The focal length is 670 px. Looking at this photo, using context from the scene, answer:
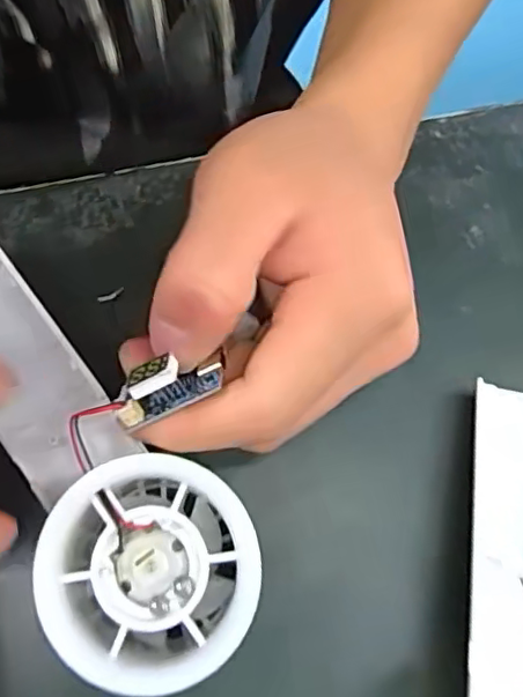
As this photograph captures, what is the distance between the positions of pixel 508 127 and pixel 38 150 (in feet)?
0.728

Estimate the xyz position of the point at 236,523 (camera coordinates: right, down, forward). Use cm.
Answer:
(-0.7, 4.5, 17.5)

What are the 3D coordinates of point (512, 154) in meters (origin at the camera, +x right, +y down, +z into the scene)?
(0.097, -0.076, 0.270)

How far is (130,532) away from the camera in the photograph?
7.20 inches

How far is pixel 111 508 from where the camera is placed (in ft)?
0.590

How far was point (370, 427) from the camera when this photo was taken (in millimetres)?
270

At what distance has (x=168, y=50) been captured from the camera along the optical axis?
282 millimetres

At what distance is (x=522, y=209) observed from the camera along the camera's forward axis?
0.266 m

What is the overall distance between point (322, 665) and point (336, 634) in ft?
0.039

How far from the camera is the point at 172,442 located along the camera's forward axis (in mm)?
169

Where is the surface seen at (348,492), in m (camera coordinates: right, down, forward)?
(0.033, 0.056, 0.267)

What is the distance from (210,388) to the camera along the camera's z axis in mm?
168

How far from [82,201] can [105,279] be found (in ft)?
0.110

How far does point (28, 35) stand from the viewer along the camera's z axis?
0.271 meters

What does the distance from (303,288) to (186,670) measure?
3.83 inches

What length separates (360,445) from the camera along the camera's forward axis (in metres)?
0.270
